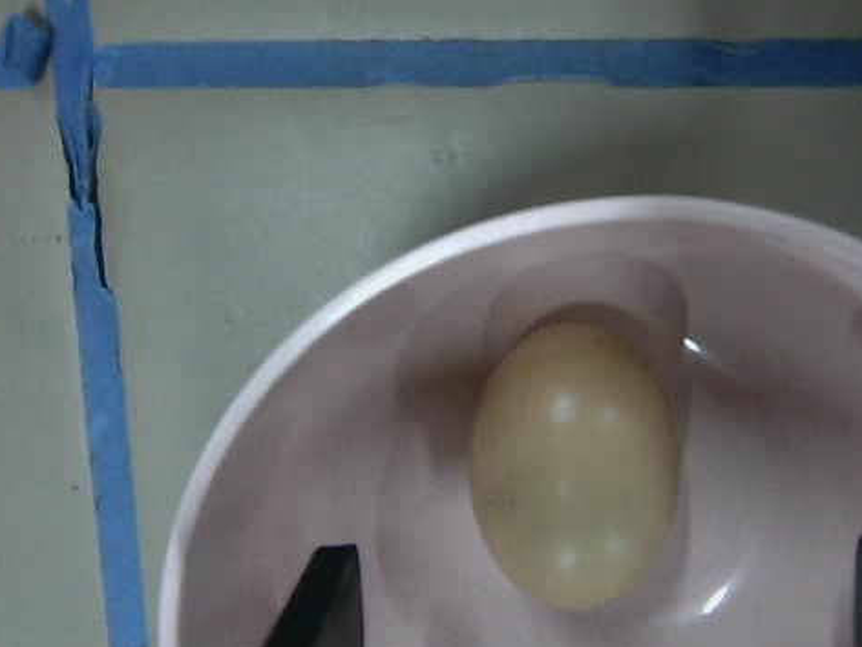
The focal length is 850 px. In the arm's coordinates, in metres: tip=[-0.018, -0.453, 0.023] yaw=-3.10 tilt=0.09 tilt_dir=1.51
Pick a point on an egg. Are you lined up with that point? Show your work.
Egg: at (574, 457)
Where the gripper would land: (602, 568)
Gap right in the image ≈ -0.005 m
Gap up in the image ≈ 0.026 m
Image right, in the arm's axes = (cos(yaw), sin(yaw)) = (cos(-3.10), sin(-3.10)) = (-0.999, -0.042)
Image up, in the arm's axes = (-sin(yaw), cos(yaw)) = (0.042, -0.999)
Move = gap right · image right + gap up · image up = -0.005 · (-0.999, -0.042) + 0.026 · (0.042, -0.999) = (0.006, -0.026) m
New position = tip + move = (-0.018, -0.453) + (0.006, -0.026) = (-0.012, -0.479) m
Length of the move = √(0.006² + (-0.026)²) = 0.027 m
Lined up (within 0.02 m)? 0.027 ≥ 0.02, so no
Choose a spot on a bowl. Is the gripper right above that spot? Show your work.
Bowl: at (850, 403)
Where the gripper would land: (602, 568)
Gap right in the image ≈ 0.049 m
Gap up in the image ≈ 0.028 m
Image right, in the arm's axes = (cos(yaw), sin(yaw)) = (cos(-3.10), sin(-3.10)) = (-0.999, -0.042)
Image up, in the arm's axes = (-sin(yaw), cos(yaw)) = (0.042, -0.999)
Move = gap right · image right + gap up · image up = 0.049 · (-0.999, -0.042) + 0.028 · (0.042, -0.999) = (-0.048, -0.030) m
New position = tip + move = (-0.018, -0.453) + (-0.048, -0.030) = (-0.066, -0.483) m
Length of the move = √((-0.048)² + (-0.030)²) = 0.057 m
Lined up (within 0.02 m)? 0.057 ≥ 0.02, so no
